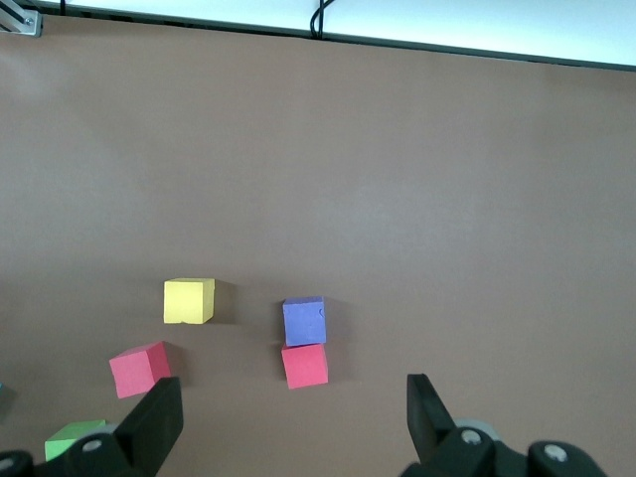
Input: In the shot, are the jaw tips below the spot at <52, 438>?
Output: Nope
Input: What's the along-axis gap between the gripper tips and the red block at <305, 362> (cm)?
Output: 38 centimetres
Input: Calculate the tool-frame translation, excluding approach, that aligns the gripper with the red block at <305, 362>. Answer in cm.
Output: Left: 1 centimetre, then down: 16 centimetres
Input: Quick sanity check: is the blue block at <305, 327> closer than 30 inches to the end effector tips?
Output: Yep
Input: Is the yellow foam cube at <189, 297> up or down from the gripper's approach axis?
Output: Down
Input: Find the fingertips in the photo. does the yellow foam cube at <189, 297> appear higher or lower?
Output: Higher
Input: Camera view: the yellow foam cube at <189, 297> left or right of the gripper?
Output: Left
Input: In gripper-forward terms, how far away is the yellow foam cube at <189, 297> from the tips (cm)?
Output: 40 centimetres
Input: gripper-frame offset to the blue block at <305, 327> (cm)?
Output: Left: 1 centimetre, then down: 11 centimetres, then forward: 39 centimetres
